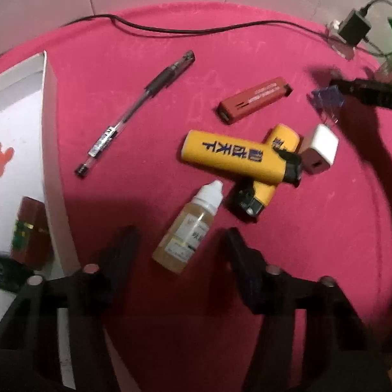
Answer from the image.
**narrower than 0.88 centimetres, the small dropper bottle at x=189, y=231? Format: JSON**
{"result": false}

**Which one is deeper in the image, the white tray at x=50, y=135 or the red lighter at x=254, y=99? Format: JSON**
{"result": "red lighter"}

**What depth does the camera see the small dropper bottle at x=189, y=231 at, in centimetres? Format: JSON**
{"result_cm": 10.8}

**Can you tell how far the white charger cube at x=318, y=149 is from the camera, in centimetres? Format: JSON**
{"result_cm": 11.8}

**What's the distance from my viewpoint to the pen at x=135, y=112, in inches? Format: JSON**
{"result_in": 5.6}

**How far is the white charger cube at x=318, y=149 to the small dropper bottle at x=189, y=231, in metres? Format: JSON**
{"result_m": 0.109}

